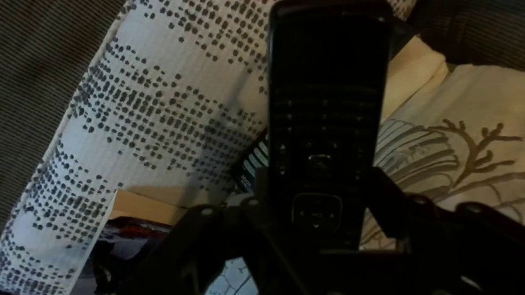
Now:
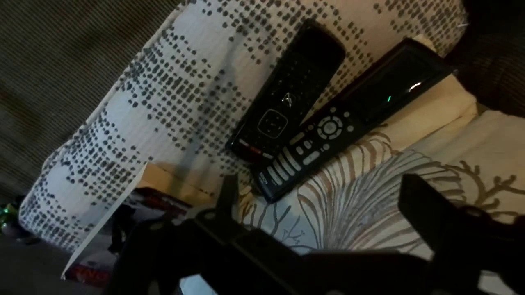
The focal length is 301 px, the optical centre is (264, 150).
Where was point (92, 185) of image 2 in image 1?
[63, 227]
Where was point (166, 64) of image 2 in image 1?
[116, 80]
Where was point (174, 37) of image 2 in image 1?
[120, 48]
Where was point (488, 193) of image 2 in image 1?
[479, 146]
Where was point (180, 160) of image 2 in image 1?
[153, 180]
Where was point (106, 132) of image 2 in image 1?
[66, 165]
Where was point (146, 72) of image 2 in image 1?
[96, 92]
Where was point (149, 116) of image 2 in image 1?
[109, 139]
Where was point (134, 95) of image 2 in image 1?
[88, 119]
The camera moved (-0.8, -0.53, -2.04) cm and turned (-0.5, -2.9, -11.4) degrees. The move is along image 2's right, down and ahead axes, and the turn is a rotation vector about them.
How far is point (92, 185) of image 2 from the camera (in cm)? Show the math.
In image 1: (63, 227)
Lens distortion: small
With the camera's turn undone = (63, 227) rotated by (0.5, 2.9, 11.4) degrees = (74, 183)
Disparity in x = 74 − 92 = -18 px
Pixels from centre = 74 − 264 = -190 px
Depth = (focal length × move right − pixels from centre × move ahead) ÷ disparity = (301 × (-0.8) − (-190) × (-2.04)) ÷ (-18) = (-240.8 − 387.6) ÷ (-18) = -628.4 ÷ (-18) = 34.9 cm
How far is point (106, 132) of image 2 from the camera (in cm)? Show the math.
In image 1: (66, 165)
Lens distortion: small
With the camera's turn undone = (66, 165) rotated by (0.5, 2.9, 11.4) degrees = (88, 125)
Disparity in x = 88 − 106 = -18 px
Pixels from centre = 88 − 264 = -176 px
Depth = (focal length × move right − pixels from centre × move ahead) ÷ disparity = (301 × (-0.8) − (-176) × (-2.04)) ÷ (-18) = (-240.8 − 359.04) ÷ (-18) = -599.84 ÷ (-18) = 33.3 cm
